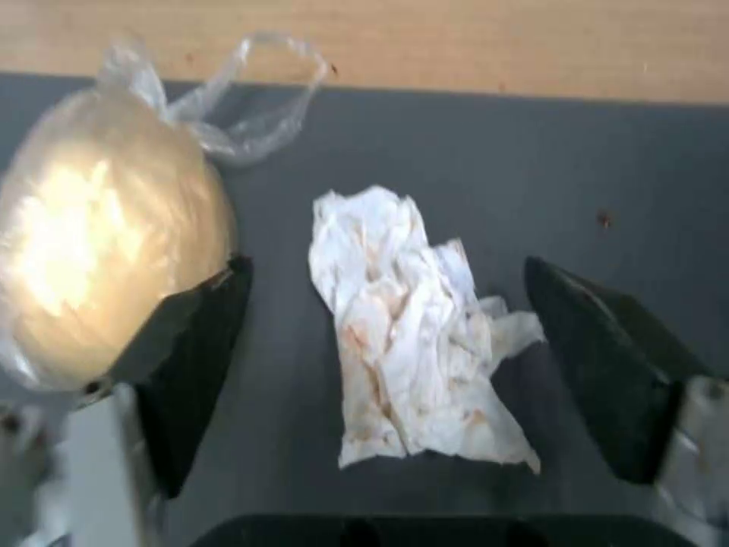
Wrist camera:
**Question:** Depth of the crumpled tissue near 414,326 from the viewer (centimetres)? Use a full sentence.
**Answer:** The crumpled tissue near 414,326 has a depth from the camera of 12.3 cm.

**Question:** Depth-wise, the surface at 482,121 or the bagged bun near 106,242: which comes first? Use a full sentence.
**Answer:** The nearer to the camera, of the surface at 482,121 and the bagged bun near 106,242, is the bagged bun near 106,242.

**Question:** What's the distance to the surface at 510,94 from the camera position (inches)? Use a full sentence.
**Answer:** The surface at 510,94 lies at roughly 7.5 in from the camera.

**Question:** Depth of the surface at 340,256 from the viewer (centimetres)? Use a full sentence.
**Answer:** The camera is separated from the surface at 340,256 by 13.9 cm.

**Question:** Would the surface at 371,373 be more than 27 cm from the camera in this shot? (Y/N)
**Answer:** N

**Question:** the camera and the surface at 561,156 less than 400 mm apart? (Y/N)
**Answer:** Y

